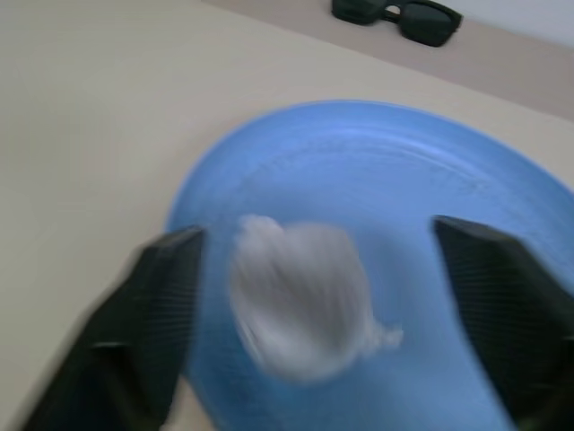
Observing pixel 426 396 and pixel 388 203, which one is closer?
pixel 426 396

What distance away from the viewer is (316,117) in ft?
0.629

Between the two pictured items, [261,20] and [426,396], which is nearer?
[426,396]

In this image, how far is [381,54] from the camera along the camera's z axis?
12.89 inches

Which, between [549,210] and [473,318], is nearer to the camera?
[473,318]

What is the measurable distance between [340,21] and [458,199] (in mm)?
270

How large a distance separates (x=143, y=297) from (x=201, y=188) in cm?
9.1

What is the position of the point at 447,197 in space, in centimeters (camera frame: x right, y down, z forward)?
(8.9, -0.9, 19.0)

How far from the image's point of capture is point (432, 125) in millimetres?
201

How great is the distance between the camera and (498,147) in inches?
7.55

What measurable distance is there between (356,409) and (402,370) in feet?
0.065

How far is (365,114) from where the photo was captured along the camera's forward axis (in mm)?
199

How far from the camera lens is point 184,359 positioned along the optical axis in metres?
0.079

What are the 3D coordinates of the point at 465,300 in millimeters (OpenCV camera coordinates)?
(45, 21, 87)

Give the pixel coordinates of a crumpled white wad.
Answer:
[300,301]

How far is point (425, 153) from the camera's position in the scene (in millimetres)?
202

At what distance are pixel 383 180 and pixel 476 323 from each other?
4.75 inches

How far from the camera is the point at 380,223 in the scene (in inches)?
6.78
